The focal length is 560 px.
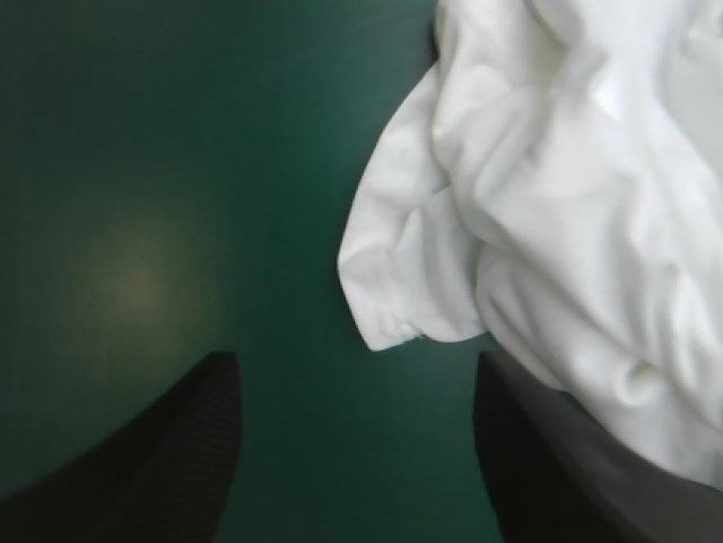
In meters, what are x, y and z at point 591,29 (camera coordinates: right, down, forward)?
(0.088, -0.080, 0.211)

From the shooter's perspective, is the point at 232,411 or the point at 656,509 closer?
the point at 656,509

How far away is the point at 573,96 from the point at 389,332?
0.123 meters

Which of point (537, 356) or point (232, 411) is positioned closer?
point (232, 411)

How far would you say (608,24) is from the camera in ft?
0.695

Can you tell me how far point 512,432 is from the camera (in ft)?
0.316

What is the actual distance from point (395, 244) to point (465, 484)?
116 millimetres

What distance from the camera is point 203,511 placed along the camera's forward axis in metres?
0.096

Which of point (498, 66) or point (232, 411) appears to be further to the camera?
point (498, 66)

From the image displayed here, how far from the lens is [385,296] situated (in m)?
0.253

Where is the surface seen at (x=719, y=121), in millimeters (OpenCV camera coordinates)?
(155, -52, 242)

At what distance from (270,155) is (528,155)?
0.375ft

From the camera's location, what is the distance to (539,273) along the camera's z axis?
0.673 ft

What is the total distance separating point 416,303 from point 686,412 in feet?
0.365

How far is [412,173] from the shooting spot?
24.6 cm

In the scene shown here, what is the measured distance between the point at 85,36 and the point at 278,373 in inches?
6.89

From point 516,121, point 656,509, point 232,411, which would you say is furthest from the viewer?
point 516,121

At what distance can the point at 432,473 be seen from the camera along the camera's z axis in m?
0.260

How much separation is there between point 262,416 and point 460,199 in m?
0.136

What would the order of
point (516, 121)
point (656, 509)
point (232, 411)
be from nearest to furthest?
point (656, 509), point (232, 411), point (516, 121)

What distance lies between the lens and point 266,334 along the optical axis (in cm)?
25.8

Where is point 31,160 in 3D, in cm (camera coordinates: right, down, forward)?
(-14.8, -3.8, 25.6)

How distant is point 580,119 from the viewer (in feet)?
0.662
